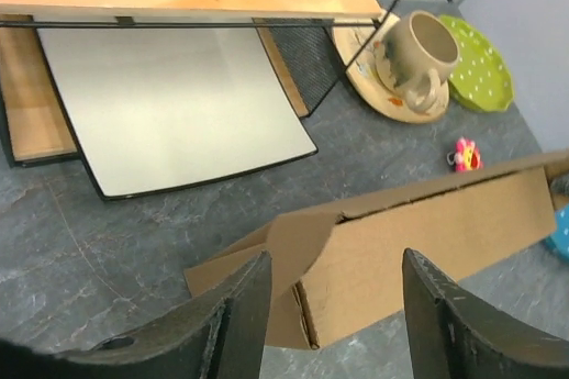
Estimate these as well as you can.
Which sideways error, left or right from the camera's view, does the mug have when the gripper is the reference? Right
In the picture, is moving to the mug from the centre a move away from or towards the left edge? Away from
